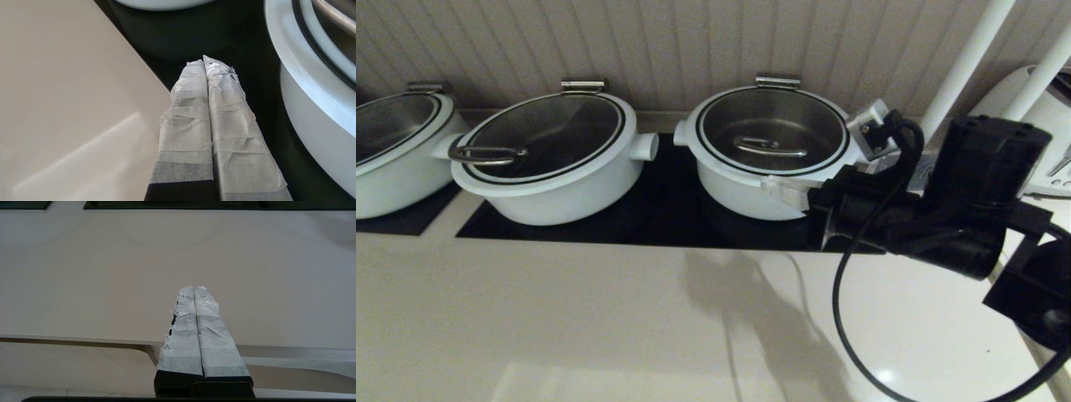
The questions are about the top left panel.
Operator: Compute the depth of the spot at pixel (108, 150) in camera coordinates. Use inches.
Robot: 12.8 inches
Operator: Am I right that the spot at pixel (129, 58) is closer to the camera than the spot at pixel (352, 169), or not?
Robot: no
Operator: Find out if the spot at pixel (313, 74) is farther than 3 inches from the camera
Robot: yes
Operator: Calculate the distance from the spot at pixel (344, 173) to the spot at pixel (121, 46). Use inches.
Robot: 12.7 inches
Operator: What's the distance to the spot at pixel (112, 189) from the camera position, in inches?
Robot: 11.6 inches
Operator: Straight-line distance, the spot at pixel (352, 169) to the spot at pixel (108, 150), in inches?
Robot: 9.2 inches
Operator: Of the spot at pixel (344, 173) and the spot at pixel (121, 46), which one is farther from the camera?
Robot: the spot at pixel (121, 46)
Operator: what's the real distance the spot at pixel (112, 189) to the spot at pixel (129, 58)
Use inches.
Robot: 7.3 inches
